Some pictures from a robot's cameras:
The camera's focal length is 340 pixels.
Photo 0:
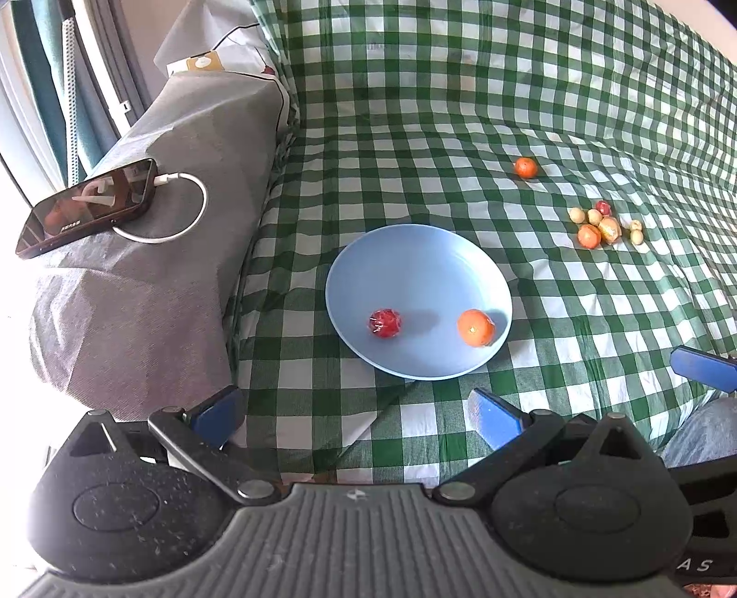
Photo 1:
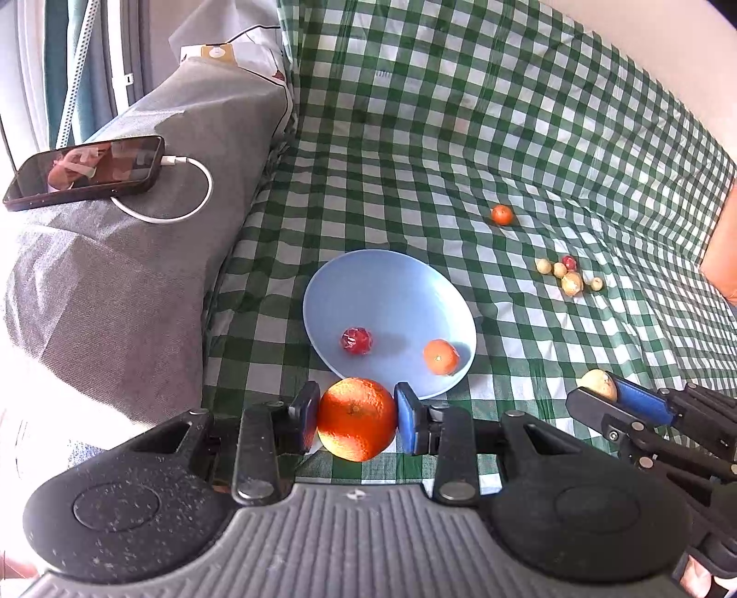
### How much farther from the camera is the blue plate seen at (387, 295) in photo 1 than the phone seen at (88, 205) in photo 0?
180 mm

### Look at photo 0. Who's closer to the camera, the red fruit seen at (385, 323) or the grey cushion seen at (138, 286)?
the grey cushion

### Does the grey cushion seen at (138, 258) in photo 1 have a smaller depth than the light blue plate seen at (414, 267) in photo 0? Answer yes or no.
yes

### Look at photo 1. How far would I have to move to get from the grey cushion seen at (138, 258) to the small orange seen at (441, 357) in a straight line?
approximately 286 mm

